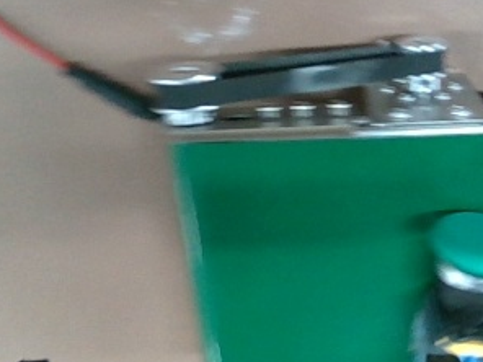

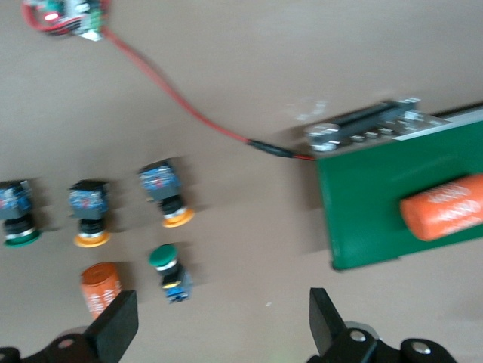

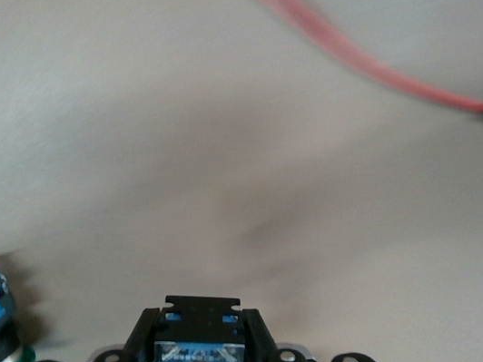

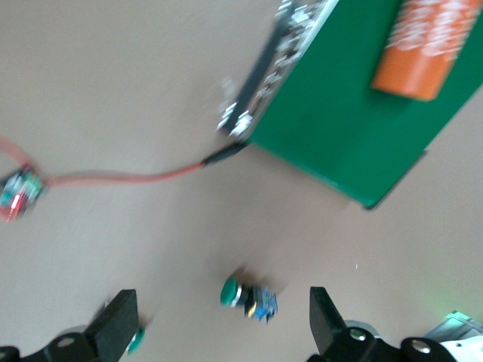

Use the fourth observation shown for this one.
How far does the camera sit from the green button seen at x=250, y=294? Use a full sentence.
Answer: Looking through the camera, the green button seen at x=250, y=294 is about 41.4 centimetres away.
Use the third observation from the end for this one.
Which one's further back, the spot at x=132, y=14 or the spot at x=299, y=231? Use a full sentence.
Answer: Of the pair the spot at x=132, y=14 and the spot at x=299, y=231, the one farther out is the spot at x=299, y=231.
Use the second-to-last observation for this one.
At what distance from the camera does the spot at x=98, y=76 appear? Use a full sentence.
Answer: From the lens, the spot at x=98, y=76 is about 16.3 centimetres away.
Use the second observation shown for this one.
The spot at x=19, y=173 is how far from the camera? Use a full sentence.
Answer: In camera coordinates, the spot at x=19, y=173 has a depth of 35.6 centimetres.
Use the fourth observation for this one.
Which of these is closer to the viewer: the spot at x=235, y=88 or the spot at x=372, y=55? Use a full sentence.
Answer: For the spot at x=235, y=88 versus the spot at x=372, y=55, closer to the camera is the spot at x=372, y=55.
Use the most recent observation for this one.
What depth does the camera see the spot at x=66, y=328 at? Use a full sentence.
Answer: From the lens, the spot at x=66, y=328 is about 46.0 centimetres away.
